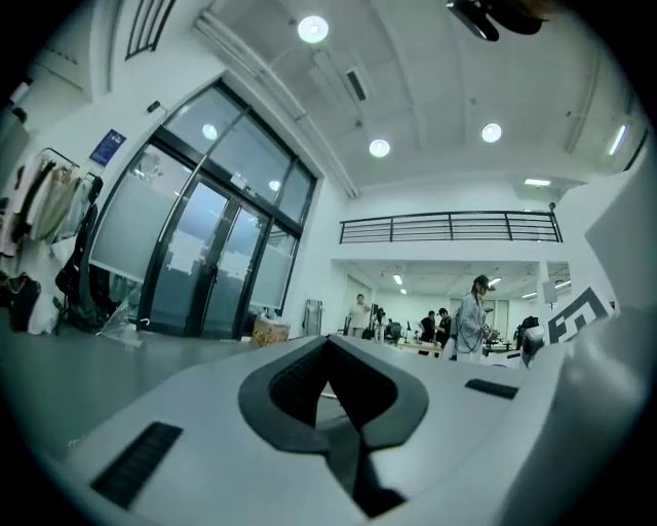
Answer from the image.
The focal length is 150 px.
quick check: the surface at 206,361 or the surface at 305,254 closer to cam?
Of the two, the surface at 206,361 and the surface at 305,254, the one nearest the camera is the surface at 206,361.
